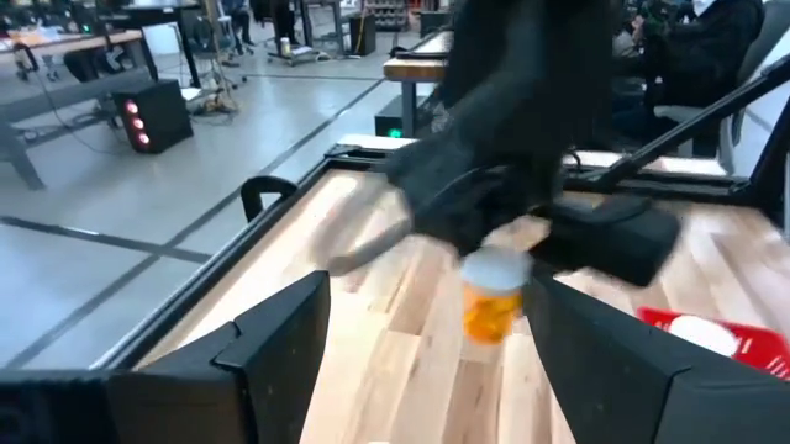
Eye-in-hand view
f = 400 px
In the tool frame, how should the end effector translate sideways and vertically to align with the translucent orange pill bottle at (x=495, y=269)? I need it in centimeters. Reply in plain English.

The sideways and vertical offset from the gripper's axis to the translucent orange pill bottle at (x=495, y=269) is 3.6 centimeters to the right and 2.9 centimeters down.

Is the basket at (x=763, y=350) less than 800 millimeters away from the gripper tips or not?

Yes

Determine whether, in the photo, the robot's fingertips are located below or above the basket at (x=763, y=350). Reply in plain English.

In the photo, the robot's fingertips are above the basket at (x=763, y=350).

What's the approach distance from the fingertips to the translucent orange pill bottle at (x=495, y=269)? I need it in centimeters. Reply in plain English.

Moving straight along its axis, the tool tip reaches the level of the translucent orange pill bottle at (x=495, y=269) after 7.4 centimeters.

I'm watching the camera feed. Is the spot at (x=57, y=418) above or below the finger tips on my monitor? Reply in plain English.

The spot at (x=57, y=418) appears below the finger tips in the picture.

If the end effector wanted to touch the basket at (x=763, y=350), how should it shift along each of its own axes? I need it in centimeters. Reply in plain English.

In the end effector's own frame, reaching the basket at (x=763, y=350) takes a move of 30.8 centimeters to the right, 16.6 centimeters down and 19.2 centimeters forward.

